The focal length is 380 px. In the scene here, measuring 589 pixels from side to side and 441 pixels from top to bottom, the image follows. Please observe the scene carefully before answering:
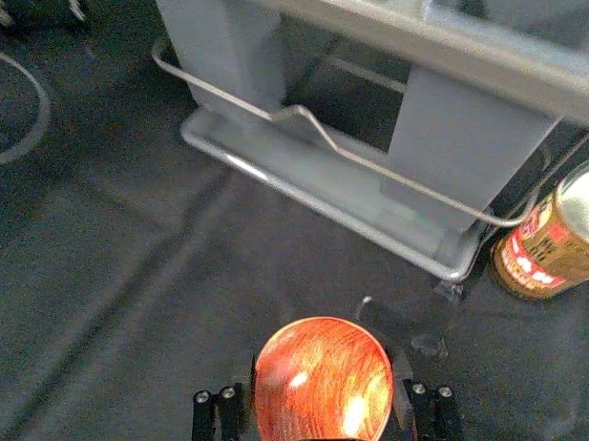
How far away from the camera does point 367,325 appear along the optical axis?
0.251 meters

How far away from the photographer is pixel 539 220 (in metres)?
0.200

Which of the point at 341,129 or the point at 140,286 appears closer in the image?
the point at 140,286

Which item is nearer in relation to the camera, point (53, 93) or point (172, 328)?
point (172, 328)

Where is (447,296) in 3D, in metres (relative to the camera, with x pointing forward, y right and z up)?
(0.253, 0.103, -0.051)

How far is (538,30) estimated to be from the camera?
15.1 centimetres

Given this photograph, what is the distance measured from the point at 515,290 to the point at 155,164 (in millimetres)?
282

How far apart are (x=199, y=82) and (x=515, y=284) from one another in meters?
0.239

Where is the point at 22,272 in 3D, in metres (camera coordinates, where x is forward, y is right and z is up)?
(0.273, -0.200, -0.038)

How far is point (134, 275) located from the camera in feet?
0.885

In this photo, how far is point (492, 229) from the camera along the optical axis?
0.807 ft

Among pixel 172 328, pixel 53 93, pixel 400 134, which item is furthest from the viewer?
pixel 53 93

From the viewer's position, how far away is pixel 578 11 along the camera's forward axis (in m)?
0.140

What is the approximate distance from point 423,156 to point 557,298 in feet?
0.500

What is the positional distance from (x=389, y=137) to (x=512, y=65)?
194mm

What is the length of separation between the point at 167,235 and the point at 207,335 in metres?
0.082

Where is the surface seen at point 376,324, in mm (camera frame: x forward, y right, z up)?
(251, 55, -69)

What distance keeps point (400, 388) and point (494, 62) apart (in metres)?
0.120

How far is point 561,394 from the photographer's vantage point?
0.752 feet

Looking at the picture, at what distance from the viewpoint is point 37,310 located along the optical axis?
0.861 feet

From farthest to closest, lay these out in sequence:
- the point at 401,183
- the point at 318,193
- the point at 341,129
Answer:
the point at 341,129
the point at 318,193
the point at 401,183

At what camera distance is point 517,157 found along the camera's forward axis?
6.14 inches

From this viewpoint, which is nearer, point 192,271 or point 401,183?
point 401,183
